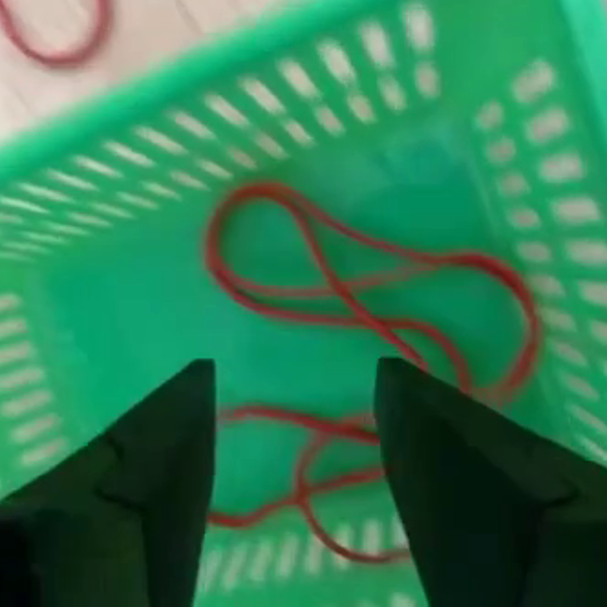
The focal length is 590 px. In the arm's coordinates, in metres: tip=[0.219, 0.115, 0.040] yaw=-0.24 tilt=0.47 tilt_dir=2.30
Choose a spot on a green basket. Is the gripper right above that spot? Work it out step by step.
Green basket: at (11, 298)
Going straight down, the gripper lands at: (340, 341)
Offset right in the picture ≈ -0.088 m
Offset up in the picture ≈ 0.008 m
Picture right, in the arm's axes = (cos(yaw), sin(yaw)) = (cos(-0.24), sin(-0.24)) = (0.971, -0.238)
Picture up, in the arm's axes = (-sin(yaw), cos(yaw)) = (0.238, 0.971)
Move = offset right * picture right + offset up * picture up = -0.088 * (0.971, -0.238) + 0.008 * (0.238, 0.971) = (-0.084, 0.029) m
Target = tip + move = (0.219, 0.115) + (-0.084, 0.029) = (0.135, 0.144) m
Distance to move = sqrt((-0.084)^2 + 0.029^2) = 0.089 m
Lined up (within 0.02 m)? 0.089 >= 0.02, so no
